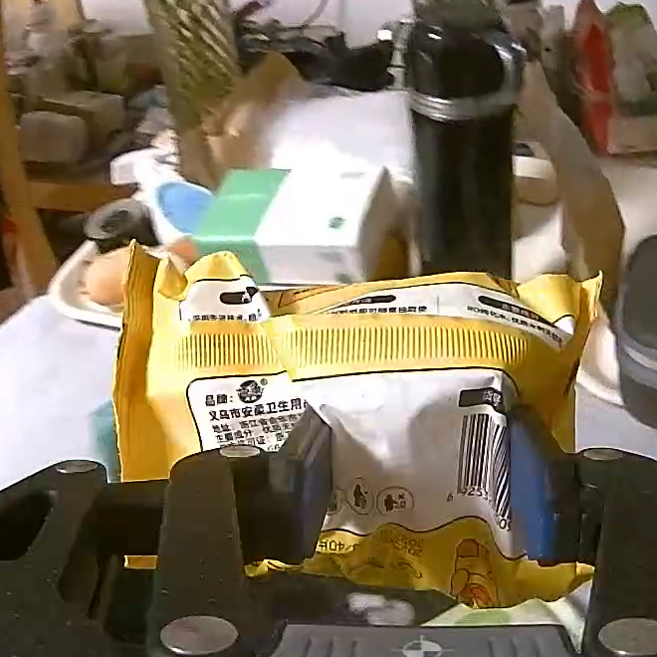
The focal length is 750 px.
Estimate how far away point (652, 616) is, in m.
0.059
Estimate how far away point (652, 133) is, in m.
0.857
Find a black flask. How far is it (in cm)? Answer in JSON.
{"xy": [461, 57], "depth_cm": 40.2}
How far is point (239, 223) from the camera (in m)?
0.540
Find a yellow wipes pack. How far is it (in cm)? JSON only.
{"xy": [417, 371], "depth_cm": 13.6}
